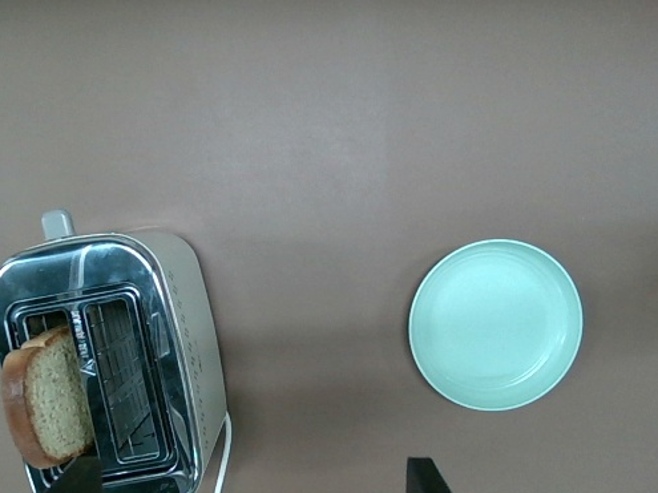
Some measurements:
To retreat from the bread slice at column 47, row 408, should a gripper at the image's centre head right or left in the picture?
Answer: right
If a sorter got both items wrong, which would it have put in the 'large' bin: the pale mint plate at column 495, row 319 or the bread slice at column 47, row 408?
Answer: the bread slice
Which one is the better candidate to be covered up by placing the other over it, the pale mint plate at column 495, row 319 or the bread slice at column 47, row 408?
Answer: the bread slice
